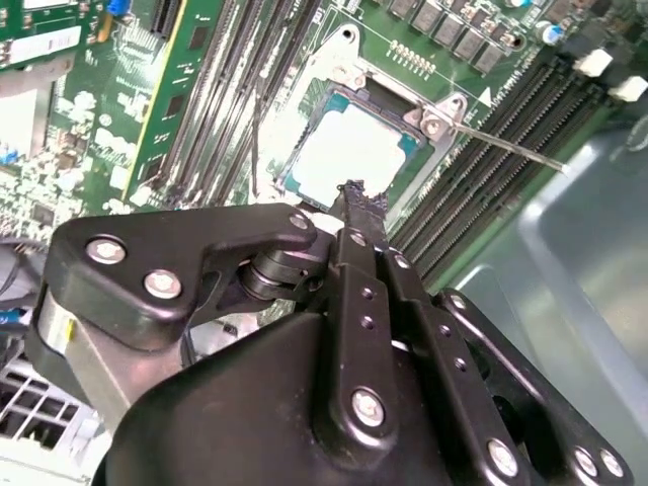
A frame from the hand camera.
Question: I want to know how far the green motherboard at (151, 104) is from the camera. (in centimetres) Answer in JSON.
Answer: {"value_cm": 15.2}

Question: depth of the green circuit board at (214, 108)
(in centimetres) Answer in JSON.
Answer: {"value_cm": 18.1}

